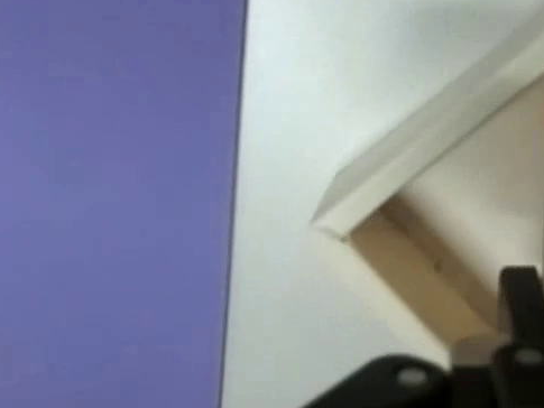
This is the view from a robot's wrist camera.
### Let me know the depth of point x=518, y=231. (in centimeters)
19.3 cm

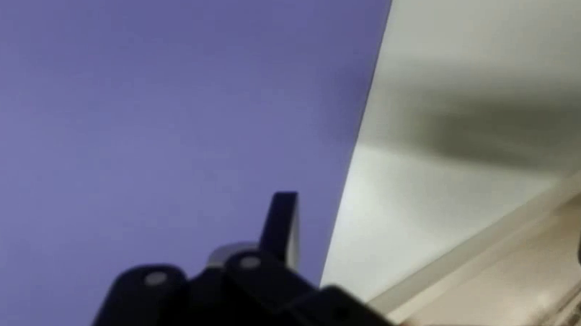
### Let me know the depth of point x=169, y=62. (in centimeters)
24.5 cm

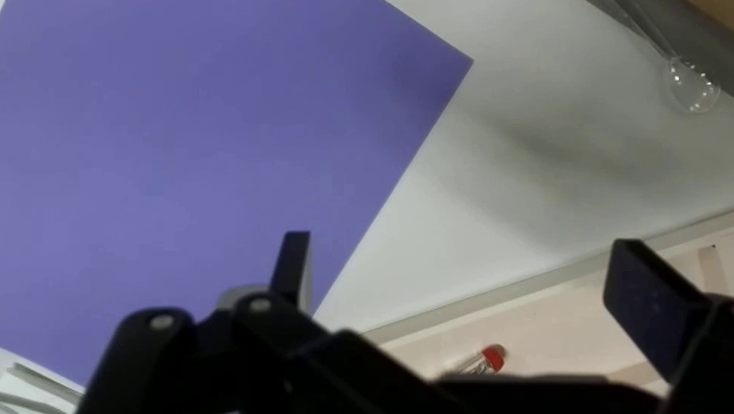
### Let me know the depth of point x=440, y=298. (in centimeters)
38.1 cm

